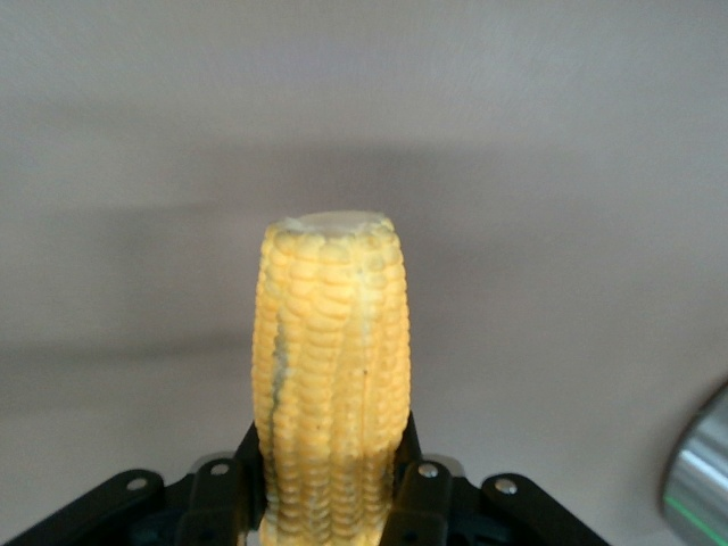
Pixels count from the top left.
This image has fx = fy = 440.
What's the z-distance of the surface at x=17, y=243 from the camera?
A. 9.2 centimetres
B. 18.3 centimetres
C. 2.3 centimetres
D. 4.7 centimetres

B.

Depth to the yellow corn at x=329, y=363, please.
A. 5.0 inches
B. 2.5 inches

A.

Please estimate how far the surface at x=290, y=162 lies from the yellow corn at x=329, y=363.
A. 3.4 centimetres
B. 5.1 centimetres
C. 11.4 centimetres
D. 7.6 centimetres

C.

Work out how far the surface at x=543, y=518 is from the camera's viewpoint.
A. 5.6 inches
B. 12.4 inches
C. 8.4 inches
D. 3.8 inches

D.

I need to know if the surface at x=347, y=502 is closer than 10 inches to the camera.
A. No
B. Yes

B.

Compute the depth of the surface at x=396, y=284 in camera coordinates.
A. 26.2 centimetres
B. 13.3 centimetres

B.

